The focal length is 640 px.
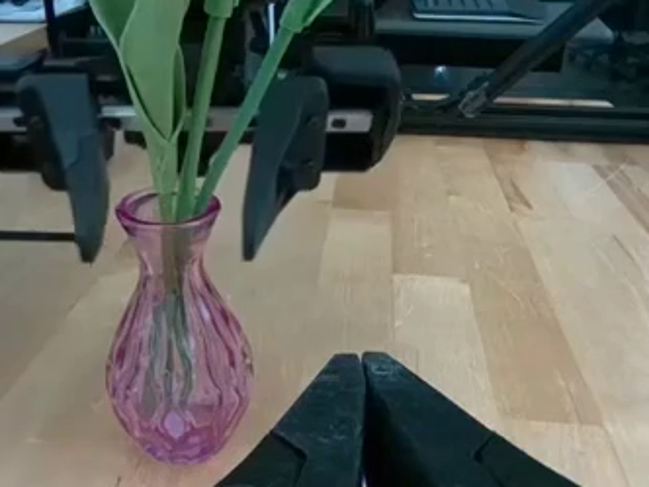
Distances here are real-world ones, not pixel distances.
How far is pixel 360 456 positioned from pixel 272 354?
26.8cm

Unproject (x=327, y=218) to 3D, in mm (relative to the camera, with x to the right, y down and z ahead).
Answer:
(1, -19, 494)

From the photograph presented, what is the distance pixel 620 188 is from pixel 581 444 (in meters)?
0.346

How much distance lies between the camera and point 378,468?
0.087 metres

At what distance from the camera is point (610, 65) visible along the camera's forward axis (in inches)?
29.15

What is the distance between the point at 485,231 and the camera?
48.0 centimetres

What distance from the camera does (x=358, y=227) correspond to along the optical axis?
0.481m

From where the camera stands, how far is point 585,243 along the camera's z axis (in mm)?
468

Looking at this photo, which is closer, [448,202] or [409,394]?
[409,394]

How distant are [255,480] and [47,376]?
28.4cm

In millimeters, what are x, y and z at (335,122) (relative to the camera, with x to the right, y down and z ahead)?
(4, -52, 276)

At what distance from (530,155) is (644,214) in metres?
0.149

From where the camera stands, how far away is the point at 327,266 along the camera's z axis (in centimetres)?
42.2

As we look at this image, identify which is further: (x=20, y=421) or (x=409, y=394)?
(x=20, y=421)

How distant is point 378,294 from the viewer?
15.45 inches

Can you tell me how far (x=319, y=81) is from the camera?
9.74 inches

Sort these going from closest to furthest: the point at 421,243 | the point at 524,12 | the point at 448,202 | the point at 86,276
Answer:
the point at 86,276
the point at 421,243
the point at 448,202
the point at 524,12

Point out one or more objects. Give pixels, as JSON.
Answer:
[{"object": "pink glass vase", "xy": [174, 353]}]
